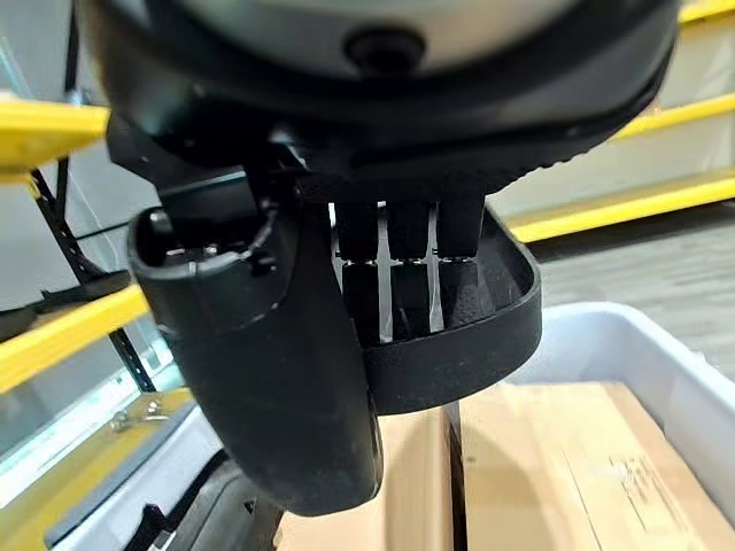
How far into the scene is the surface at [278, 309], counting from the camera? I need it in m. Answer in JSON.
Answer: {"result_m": 0.062}
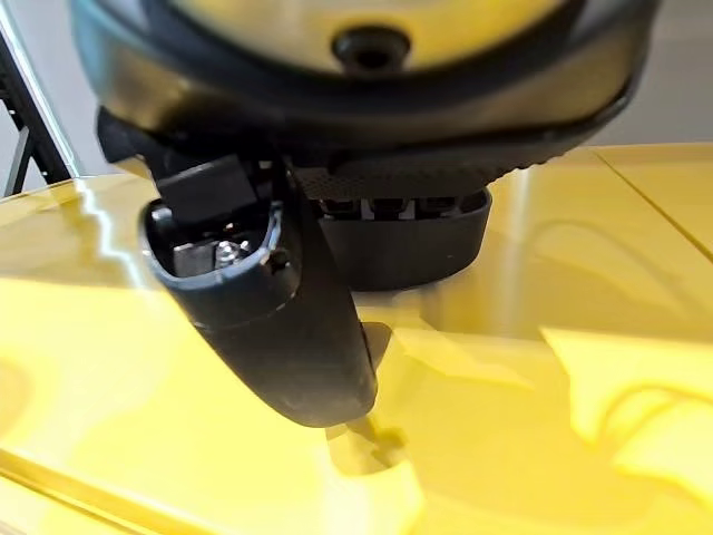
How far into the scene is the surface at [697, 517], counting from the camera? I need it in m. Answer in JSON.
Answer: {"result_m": 0.088}
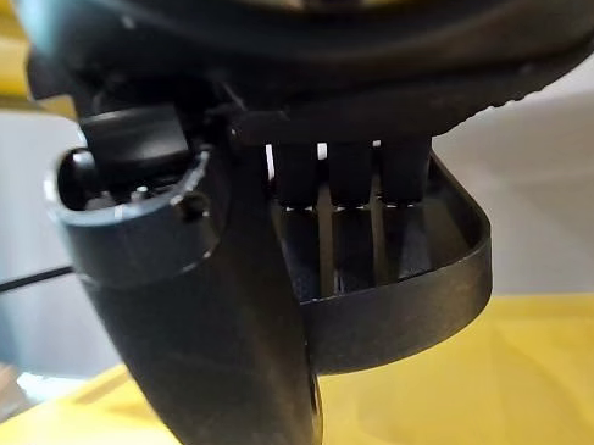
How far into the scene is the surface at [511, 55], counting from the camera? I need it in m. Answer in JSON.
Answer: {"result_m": 0.053}
